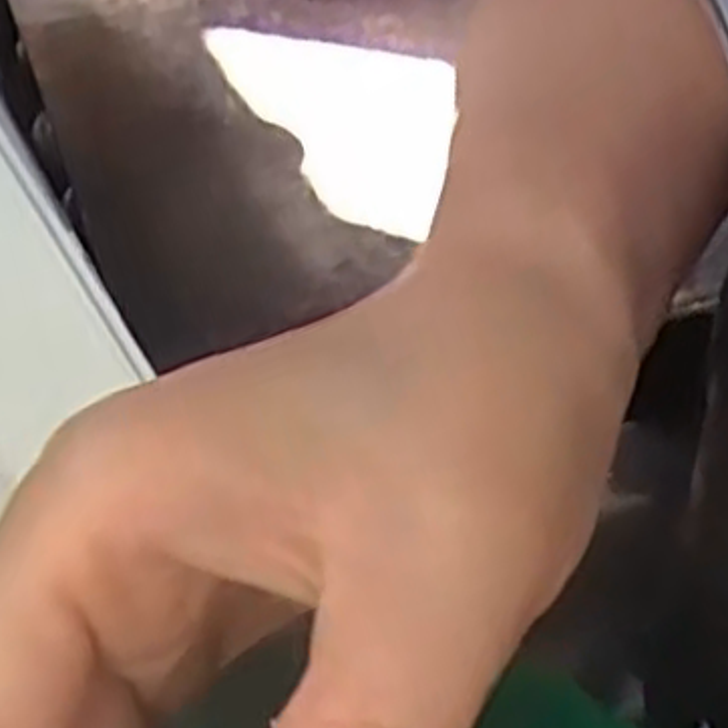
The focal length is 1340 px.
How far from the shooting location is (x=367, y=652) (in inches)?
5.99

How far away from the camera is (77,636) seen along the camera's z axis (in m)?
0.162

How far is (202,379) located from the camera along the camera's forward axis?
0.585ft

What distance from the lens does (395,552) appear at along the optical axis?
0.160 meters

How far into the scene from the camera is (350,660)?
0.152 metres

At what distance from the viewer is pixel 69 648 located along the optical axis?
0.527ft

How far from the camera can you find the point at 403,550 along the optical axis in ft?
0.522

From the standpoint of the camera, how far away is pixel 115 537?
162 millimetres

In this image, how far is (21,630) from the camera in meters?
0.158
